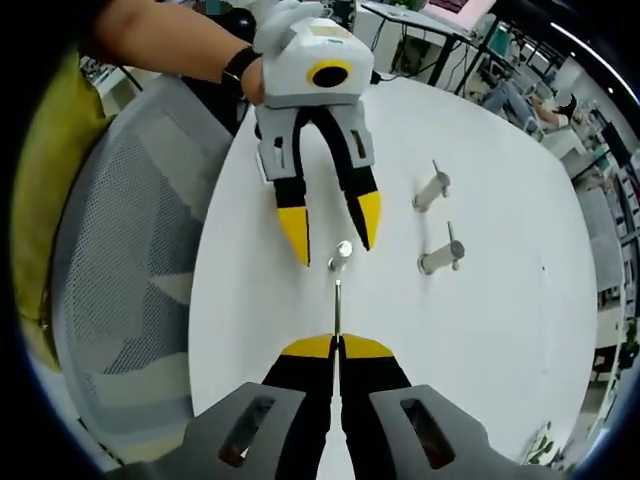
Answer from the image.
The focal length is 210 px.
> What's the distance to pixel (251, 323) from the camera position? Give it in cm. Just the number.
19.9
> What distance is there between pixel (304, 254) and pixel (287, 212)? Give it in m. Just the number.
0.034
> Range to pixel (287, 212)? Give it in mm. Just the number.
151
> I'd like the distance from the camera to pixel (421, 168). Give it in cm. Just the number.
28.9
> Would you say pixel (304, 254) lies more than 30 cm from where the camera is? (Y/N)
N
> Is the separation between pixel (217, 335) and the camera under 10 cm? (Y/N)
N
